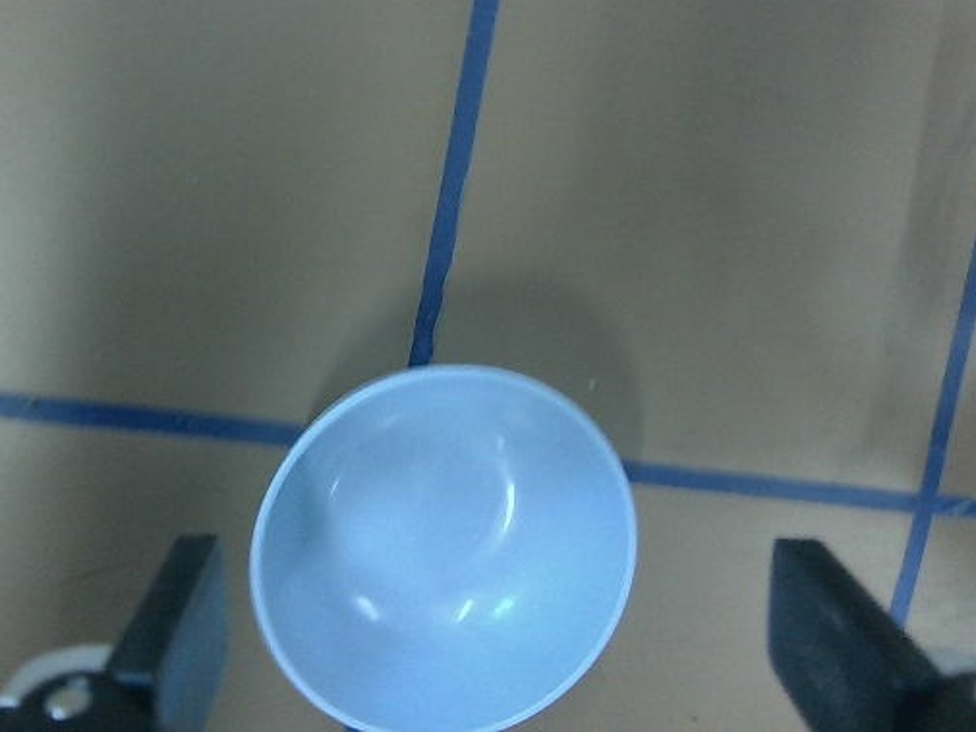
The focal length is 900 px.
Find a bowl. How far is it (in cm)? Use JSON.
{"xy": [447, 534], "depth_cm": 35.4}
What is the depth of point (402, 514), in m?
0.351
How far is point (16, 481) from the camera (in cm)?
32.9
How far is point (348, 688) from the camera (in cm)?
31.2
